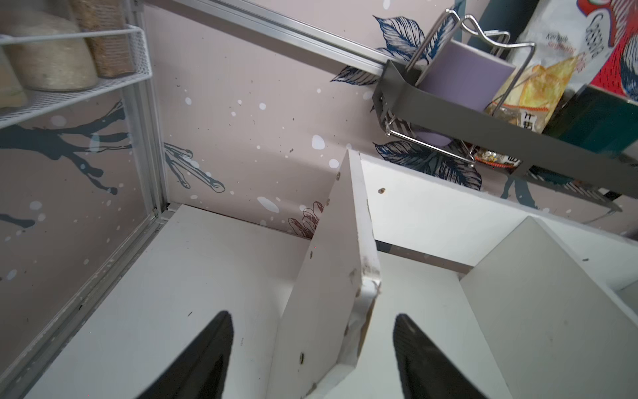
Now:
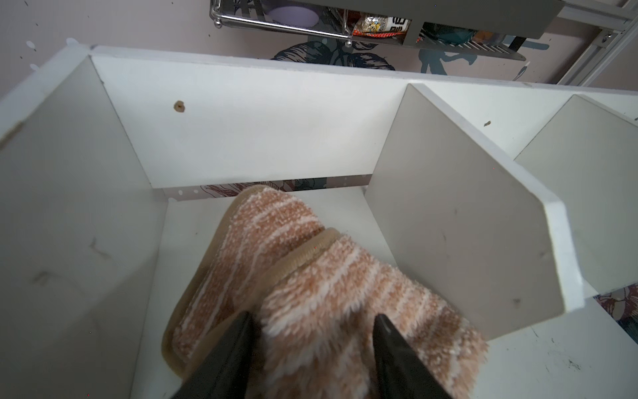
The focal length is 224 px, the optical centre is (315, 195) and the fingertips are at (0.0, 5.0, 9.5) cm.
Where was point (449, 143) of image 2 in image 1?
[560, 270]
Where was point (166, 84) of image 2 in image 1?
[382, 179]
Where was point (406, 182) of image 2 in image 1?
[512, 284]
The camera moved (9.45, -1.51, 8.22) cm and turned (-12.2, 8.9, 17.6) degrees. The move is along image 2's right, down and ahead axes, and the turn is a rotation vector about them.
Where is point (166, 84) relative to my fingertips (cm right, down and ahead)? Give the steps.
Same point in image 1: (382, 179)
Lens distortion: small
With the camera's turn undone = (382, 179) rotated by (12.2, -8.9, -17.6) degrees = (333, 117)
Disparity in x = 333 − 166 = 167 px
Pixels from centre = 333 − 315 = 18 px
Depth = (focal length × move right − pixels from centre × move ahead) / disparity = (224 × 9.45 − 18 × 8.22) / 167 = (2116.8 − 147.96) / 167 = 1968.84 / 167 = 11.8 cm
Right of the camera ≈ -7.9 cm
Down from the camera ≈ -5.4 cm
Offset = (right, down, depth) − fingertips = (-7.9, -5.4, 11.8) − (0.0, 5.0, 9.5) = (-7.9, -10.4, 2.3) cm
Between the fingers? no
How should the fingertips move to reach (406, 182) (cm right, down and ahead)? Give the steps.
Same point in image 1: (512, 284)
Lens distortion: small
With the camera's turn undone = (512, 284) rotated by (12.2, -8.9, -17.6) degrees = (461, 177)
Disparity in x = 461 − 406 = 55 px
Pixels from centre = 461 − 315 = 146 px
Depth = (focal length × move right − pixels from centre × move ahead) / disparity = (224 × 9.45 − 146 × 8.22) / 55 = (2116.8 − 1200.12) / 55 = 916.68 / 55 = 16.7 cm
Right of the camera = (x − centre x) × depth / focal length = (406 − 315) × 16.7 / 224 = 6.8 cm
Down from the camera = (y − centre y) × depth / focal length = (182 − 195) × 16.7 / 224 = -1.0 cm
Offset = (right, down, depth) − fingertips = (6.8, -1.0, 16.7) − (0.0, 5.0, 9.5) = (6.8, -6.0, 7.2) cm
Between the fingers? no
